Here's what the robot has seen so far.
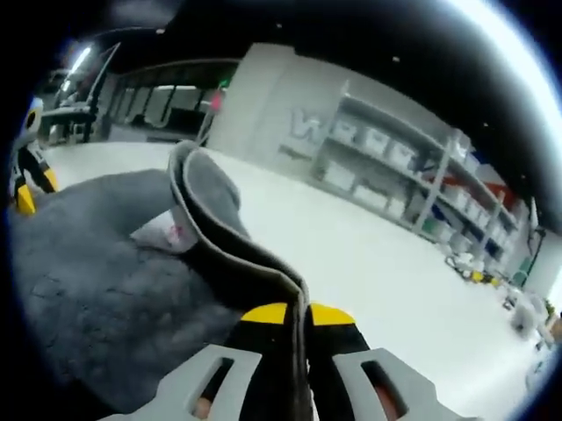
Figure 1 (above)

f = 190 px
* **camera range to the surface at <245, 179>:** 0.5m
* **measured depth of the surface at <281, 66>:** 2.0m
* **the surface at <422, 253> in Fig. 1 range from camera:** 0.5m
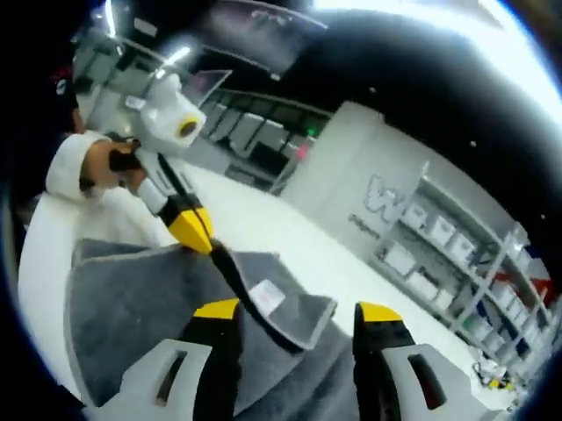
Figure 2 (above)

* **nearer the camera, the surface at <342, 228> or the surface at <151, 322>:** the surface at <151, 322>
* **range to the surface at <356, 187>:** 2.6m
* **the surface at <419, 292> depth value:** 1.8m
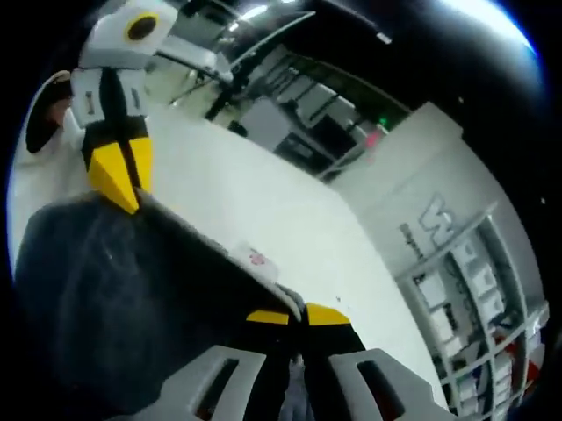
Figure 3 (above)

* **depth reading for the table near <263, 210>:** 0.3m
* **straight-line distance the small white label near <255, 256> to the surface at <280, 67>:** 6.0m
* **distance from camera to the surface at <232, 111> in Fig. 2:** 4.5m
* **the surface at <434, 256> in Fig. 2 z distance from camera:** 2.0m
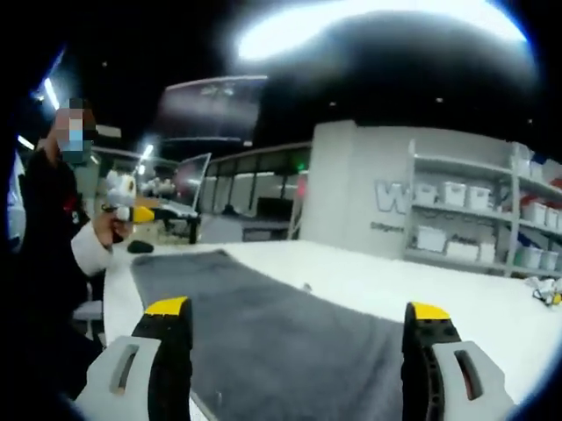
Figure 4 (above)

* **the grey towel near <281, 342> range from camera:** 0.2m
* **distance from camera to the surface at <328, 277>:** 0.6m
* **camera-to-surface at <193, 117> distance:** 0.7m
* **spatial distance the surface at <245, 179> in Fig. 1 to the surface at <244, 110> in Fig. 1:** 2.3m
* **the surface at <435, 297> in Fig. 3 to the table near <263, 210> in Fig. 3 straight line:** 2.2m
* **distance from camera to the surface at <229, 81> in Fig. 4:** 0.6m
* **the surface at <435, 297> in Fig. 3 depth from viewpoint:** 1.5m
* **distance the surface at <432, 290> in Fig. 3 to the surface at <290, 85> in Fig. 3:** 5.4m
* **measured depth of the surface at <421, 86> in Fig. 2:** 1.4m
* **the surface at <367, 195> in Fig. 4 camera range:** 2.6m
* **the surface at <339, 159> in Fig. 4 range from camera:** 2.7m
